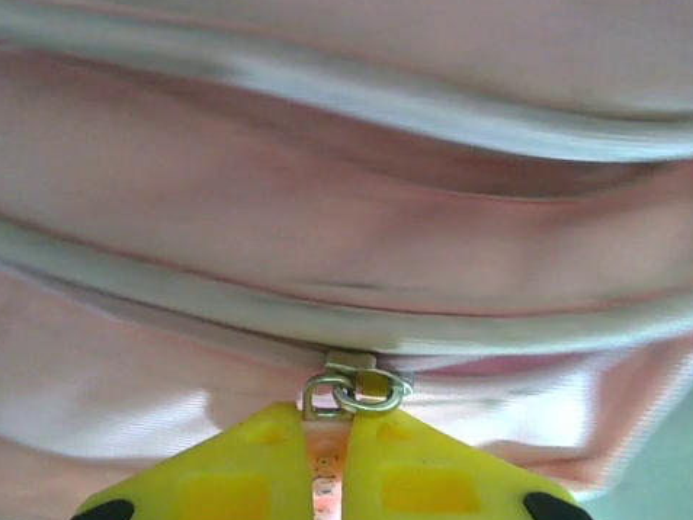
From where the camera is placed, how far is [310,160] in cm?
9.4

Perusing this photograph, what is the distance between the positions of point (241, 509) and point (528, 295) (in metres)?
0.052

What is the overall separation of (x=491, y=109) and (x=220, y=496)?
0.066m

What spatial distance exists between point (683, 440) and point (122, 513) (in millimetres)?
247

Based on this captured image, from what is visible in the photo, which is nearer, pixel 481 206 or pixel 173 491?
pixel 173 491

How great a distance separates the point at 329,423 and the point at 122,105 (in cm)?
6.1

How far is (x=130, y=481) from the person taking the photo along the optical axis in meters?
0.069

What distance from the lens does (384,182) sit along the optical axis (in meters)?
0.095

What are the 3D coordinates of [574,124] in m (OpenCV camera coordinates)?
(0.034, -0.020, 0.086)

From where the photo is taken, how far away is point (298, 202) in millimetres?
92

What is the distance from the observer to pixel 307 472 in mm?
72

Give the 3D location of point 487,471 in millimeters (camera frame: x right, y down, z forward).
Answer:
(17, 26, 72)

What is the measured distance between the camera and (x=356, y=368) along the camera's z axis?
8.9 centimetres

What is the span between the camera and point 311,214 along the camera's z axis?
9.2cm

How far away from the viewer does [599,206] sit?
0.311 ft

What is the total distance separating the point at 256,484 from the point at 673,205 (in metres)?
0.078

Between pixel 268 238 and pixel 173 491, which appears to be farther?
pixel 268 238

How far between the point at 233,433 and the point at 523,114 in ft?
0.206

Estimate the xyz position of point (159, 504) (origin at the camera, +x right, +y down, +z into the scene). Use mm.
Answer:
(-21, 27, 65)

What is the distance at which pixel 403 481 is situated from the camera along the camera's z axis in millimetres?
73
